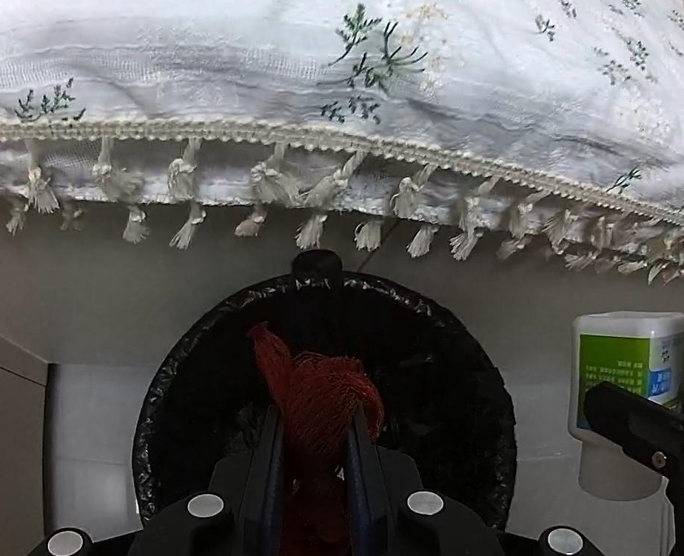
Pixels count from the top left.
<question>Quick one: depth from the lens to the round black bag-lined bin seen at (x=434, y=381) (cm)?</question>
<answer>Approximately 37.1 centimeters.</answer>
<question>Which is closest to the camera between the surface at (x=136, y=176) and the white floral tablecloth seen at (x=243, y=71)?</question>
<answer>The white floral tablecloth seen at (x=243, y=71).</answer>
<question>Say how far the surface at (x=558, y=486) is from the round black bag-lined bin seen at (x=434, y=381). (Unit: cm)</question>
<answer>Approximately 87.1 centimeters.</answer>
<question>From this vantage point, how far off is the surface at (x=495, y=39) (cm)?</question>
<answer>Approximately 14.4 centimeters.</answer>
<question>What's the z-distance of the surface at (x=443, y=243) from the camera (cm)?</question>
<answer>Approximately 31.8 centimeters.</answer>
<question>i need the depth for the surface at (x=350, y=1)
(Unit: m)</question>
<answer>Approximately 0.127 meters.</answer>
